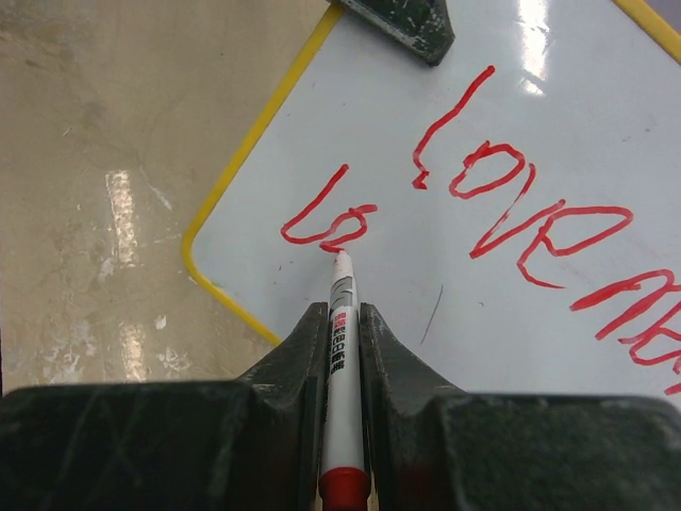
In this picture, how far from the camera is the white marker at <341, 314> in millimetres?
129mm
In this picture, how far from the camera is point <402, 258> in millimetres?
183mm
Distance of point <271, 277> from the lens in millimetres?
198mm
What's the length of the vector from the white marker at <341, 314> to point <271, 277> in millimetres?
78mm
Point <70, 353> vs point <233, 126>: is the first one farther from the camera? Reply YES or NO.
NO
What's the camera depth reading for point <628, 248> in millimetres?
166mm
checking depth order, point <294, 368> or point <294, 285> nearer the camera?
Point <294, 368>
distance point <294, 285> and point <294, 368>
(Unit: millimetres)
112mm
